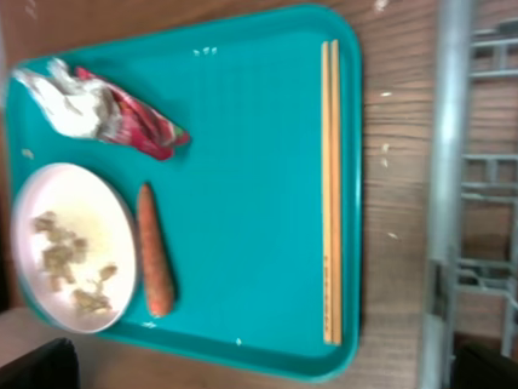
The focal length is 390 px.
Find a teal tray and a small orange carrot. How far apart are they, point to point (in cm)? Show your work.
Teal tray: pixel (225, 73), depth ~ 34.3 cm
Small orange carrot: pixel (159, 282), depth ~ 37.5 cm
Gap across the image ~ 20.0 cm
Depth gap = 37.5 - 34.3 = 3.2 cm
Straight-line distance = sqrt(gap across the image**2 + depth gap**2) = sqrt(20.0**2 + 3.2**2) = 20.3 cm
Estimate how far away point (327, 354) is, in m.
0.330
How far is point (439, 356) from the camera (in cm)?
20.5
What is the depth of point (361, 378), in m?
0.324
